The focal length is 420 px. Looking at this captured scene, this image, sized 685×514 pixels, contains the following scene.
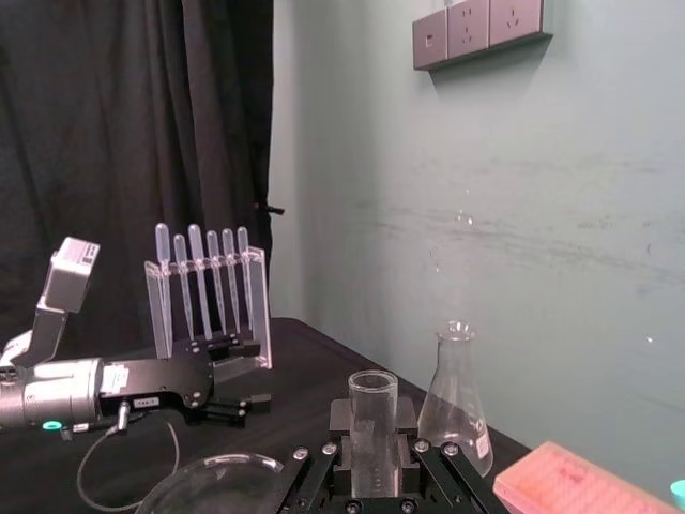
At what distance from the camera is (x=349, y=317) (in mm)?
1238

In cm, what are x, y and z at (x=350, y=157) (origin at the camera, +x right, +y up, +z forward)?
(1.0, 28.0, 111.5)

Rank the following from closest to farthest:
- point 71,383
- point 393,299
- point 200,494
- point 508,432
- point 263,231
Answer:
point 200,494 < point 71,383 < point 508,432 < point 393,299 < point 263,231

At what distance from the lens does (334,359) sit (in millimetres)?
702

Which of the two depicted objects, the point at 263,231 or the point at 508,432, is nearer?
the point at 508,432

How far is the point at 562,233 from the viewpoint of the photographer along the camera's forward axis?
2.257ft

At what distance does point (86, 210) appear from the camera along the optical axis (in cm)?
109.1

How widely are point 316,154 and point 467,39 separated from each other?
0.60 metres

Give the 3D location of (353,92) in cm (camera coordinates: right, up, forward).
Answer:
(1.8, 43.3, 106.4)

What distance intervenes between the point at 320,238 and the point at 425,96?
0.56 metres

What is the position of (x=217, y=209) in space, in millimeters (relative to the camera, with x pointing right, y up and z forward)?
(-294, 124, 962)

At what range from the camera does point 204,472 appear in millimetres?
286

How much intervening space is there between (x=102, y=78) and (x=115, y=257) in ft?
1.50

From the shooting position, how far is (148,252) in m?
1.12

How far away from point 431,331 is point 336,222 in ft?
1.42

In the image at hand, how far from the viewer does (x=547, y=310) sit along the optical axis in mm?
730

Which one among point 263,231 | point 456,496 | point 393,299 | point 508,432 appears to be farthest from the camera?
point 263,231

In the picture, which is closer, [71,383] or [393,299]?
[71,383]

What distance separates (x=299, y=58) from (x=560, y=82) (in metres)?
0.82

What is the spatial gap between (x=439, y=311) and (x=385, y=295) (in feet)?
0.59

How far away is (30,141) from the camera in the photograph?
3.330ft

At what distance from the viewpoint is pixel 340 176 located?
1163 millimetres
